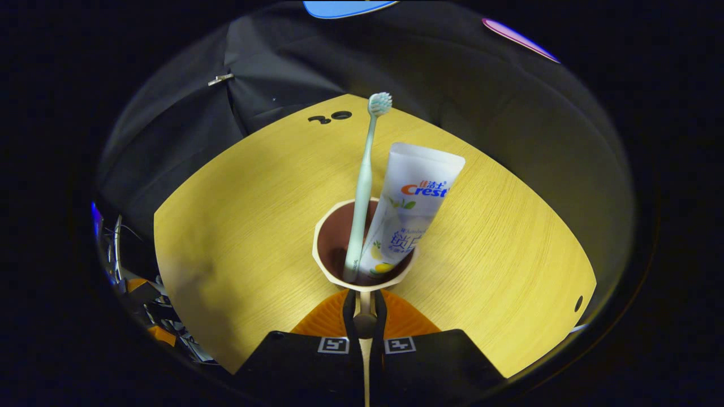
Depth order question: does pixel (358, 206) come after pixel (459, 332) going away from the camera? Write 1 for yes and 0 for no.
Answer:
1
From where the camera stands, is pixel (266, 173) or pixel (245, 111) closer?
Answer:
pixel (266, 173)
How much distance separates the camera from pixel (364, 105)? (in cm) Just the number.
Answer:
44.9
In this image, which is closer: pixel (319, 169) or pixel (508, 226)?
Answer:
pixel (508, 226)
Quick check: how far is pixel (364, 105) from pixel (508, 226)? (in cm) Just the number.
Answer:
48.9
